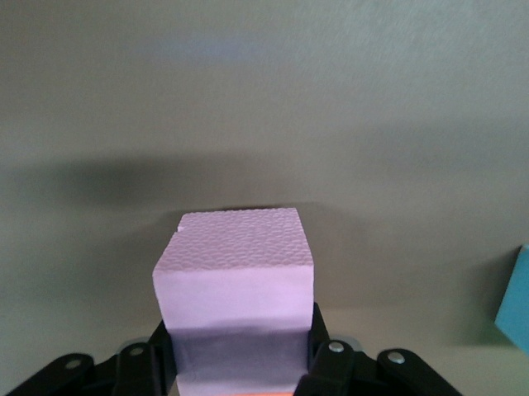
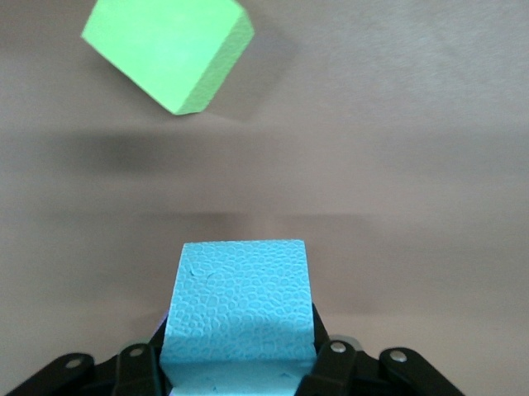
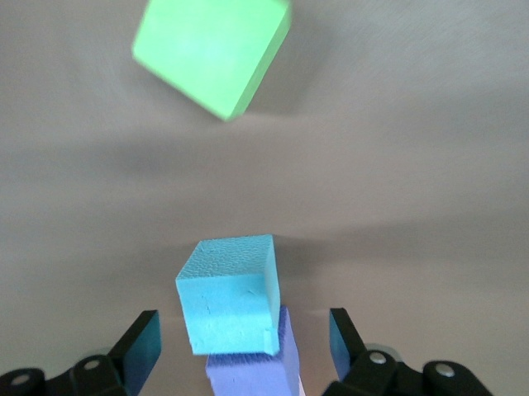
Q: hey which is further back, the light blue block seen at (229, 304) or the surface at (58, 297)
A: the surface at (58, 297)
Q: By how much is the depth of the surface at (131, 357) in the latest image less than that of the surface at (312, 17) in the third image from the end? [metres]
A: 0.047 m
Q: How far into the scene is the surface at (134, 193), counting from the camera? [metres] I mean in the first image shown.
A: 0.195 m
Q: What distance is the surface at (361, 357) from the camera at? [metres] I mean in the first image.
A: 0.115 m
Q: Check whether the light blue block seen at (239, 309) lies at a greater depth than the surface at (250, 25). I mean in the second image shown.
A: no
